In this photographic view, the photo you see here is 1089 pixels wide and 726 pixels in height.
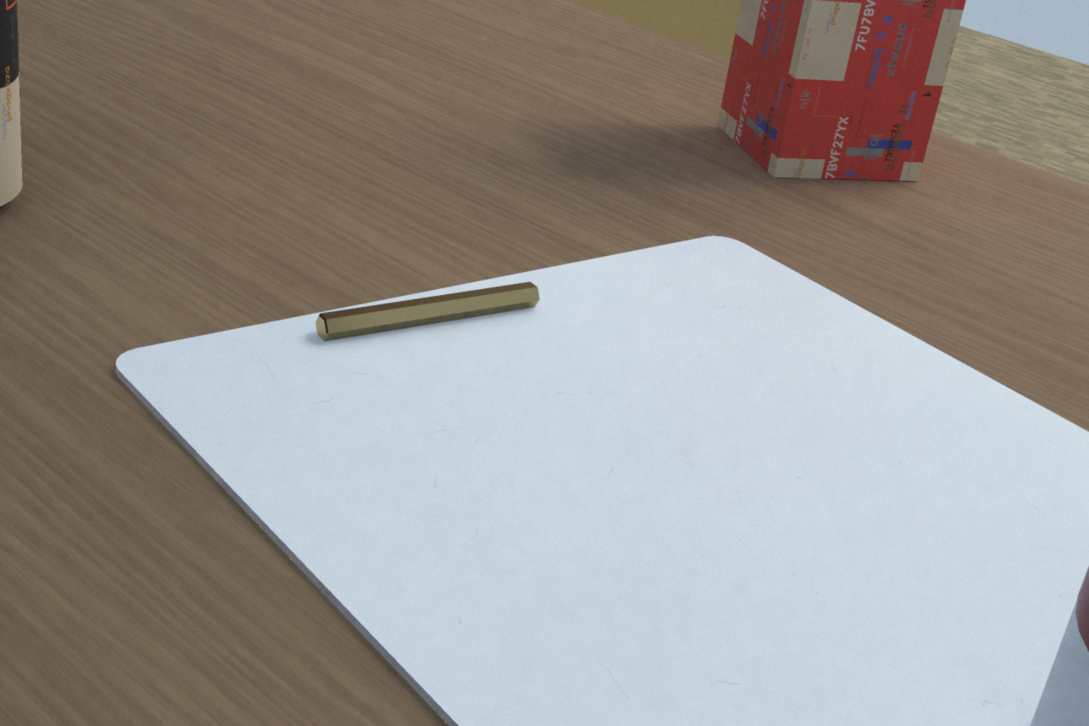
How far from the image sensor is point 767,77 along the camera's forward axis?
65.5cm

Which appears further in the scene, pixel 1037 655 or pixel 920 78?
pixel 920 78

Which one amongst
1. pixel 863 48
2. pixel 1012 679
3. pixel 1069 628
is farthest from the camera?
pixel 863 48

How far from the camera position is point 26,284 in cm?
46.6

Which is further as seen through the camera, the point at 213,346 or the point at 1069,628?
the point at 213,346

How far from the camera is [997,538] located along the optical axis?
1.326ft

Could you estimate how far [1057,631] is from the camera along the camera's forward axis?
36.9 cm

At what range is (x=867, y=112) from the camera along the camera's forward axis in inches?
25.51

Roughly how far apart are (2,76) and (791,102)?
1.055ft

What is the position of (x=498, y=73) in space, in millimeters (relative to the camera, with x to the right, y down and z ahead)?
(-23, -144, 737)

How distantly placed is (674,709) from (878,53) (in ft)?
1.289

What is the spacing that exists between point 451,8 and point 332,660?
57.7 centimetres

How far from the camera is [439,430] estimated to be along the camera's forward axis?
0.415 metres

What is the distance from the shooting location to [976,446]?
45.0 cm

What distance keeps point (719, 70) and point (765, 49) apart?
0.458 feet

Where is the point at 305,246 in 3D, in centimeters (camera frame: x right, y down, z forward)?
(-8.4, -4.1, 52.1)

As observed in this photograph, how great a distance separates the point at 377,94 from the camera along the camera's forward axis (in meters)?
0.681

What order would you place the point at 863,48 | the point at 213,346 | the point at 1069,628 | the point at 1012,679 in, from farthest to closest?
the point at 863,48 > the point at 213,346 > the point at 1012,679 > the point at 1069,628

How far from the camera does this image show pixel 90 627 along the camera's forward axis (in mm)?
325

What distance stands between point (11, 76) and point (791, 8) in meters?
0.321

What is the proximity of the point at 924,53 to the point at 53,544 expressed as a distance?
0.442 meters

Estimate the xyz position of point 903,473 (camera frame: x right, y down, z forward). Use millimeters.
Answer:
(104, 32, 429)
